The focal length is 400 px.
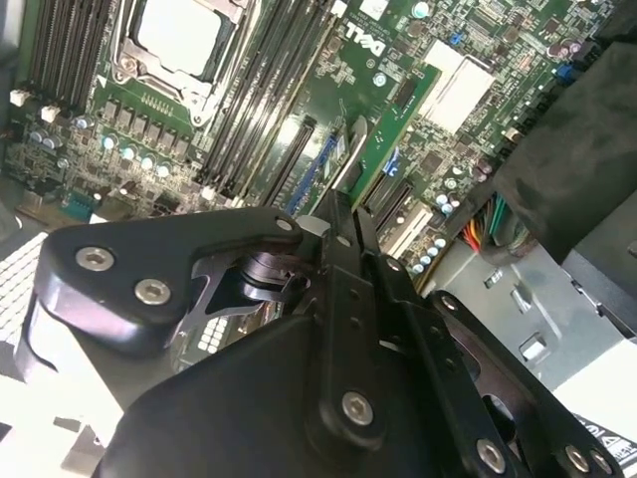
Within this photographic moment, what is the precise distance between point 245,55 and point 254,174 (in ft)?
0.261

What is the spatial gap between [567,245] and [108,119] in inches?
11.35

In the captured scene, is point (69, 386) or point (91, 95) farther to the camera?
point (91, 95)

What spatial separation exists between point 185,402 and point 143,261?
31 mm

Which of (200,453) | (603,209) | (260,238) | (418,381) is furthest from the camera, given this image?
(603,209)

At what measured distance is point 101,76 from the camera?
0.848ft

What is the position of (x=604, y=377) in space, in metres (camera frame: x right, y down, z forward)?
(0.125, 0.062, 0.170)

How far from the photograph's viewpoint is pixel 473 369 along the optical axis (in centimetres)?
10.8

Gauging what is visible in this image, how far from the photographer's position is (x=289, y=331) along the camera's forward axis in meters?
0.084

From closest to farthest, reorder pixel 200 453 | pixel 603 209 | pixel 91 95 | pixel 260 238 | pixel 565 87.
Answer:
pixel 200 453 → pixel 260 238 → pixel 603 209 → pixel 565 87 → pixel 91 95

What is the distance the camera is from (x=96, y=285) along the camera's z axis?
69 millimetres

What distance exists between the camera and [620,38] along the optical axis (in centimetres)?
21.7

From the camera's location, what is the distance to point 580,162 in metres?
0.190

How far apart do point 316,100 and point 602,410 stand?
0.752 feet

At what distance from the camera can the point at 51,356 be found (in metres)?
0.075

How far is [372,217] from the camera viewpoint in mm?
297

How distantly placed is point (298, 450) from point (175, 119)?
25.6cm

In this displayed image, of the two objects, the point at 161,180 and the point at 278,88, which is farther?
the point at 161,180

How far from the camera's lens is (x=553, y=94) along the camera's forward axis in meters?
0.243

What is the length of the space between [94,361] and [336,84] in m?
0.227

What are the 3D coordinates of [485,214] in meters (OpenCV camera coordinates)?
(0.114, -0.015, 0.266)

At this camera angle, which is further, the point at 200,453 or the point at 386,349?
the point at 386,349

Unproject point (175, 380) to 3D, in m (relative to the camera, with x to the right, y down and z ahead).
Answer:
(-0.023, 0.024, 0.064)
